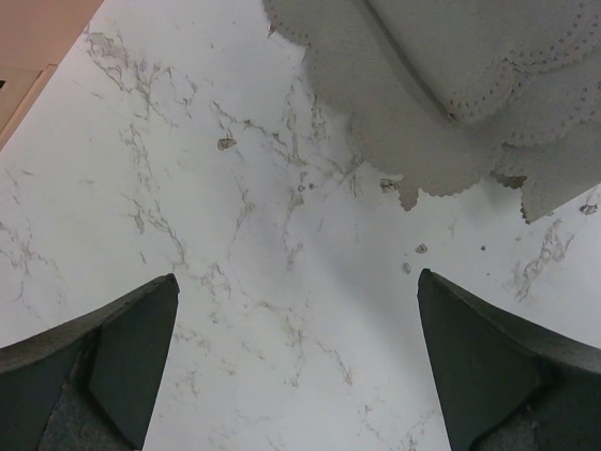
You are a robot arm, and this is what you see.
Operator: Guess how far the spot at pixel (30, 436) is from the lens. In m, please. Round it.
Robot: Approx. 0.07 m.
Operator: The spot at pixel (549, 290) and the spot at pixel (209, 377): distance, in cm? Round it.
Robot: Approx. 19 cm.
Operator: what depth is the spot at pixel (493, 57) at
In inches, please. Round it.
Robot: Approx. 6 in.
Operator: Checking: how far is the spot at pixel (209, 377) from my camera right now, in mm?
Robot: Approx. 252 mm.
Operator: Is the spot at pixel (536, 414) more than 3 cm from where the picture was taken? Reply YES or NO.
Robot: YES.
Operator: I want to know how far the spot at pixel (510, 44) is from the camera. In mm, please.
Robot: Approx. 160 mm.
